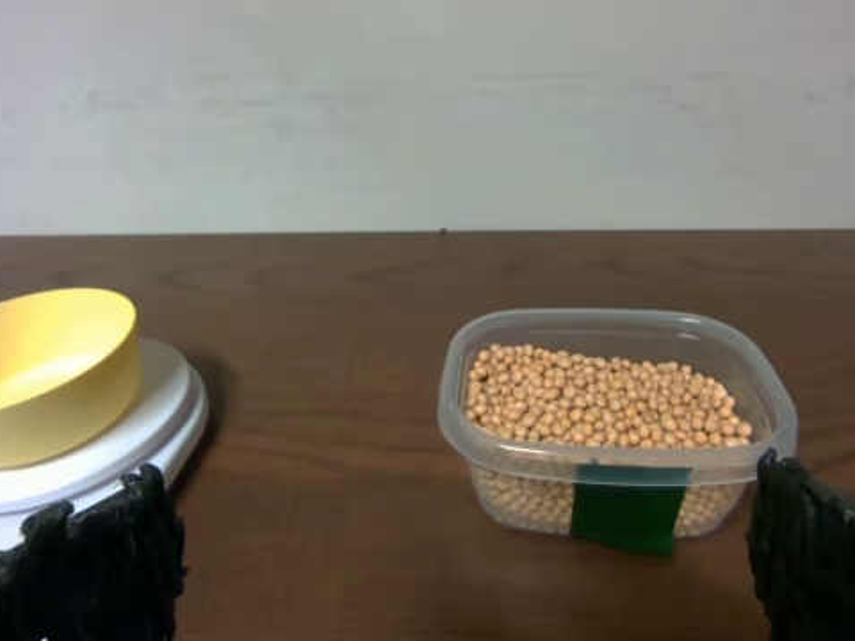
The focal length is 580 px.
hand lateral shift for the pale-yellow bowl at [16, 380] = 26 cm left
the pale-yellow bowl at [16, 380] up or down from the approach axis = down
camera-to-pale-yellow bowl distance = 34 cm
